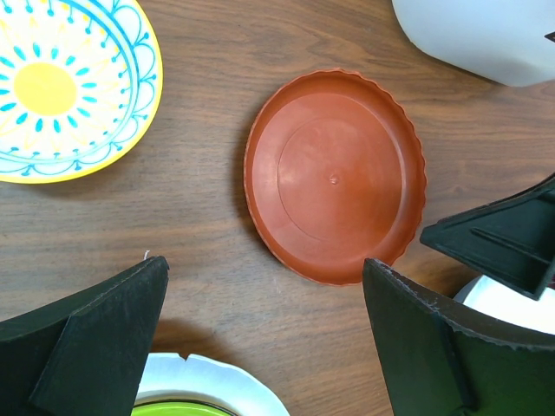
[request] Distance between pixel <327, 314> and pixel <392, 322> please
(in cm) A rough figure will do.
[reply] approx. 18 cm
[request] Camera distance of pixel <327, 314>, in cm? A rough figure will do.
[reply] approx. 28 cm
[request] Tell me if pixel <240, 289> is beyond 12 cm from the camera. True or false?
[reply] true
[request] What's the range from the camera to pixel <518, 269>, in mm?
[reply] approx. 213 mm
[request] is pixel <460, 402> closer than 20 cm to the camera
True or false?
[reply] true
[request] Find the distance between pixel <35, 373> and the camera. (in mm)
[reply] approx. 69 mm
